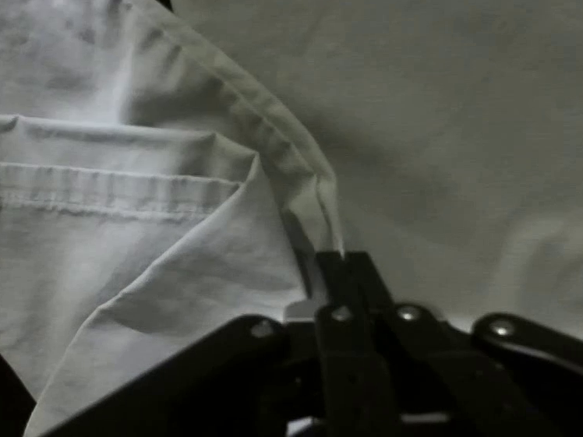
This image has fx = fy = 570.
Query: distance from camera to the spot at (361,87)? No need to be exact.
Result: about 0.20 meters
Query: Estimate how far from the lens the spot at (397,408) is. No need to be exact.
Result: about 0.09 meters
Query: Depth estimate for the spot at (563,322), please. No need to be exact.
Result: about 0.23 meters
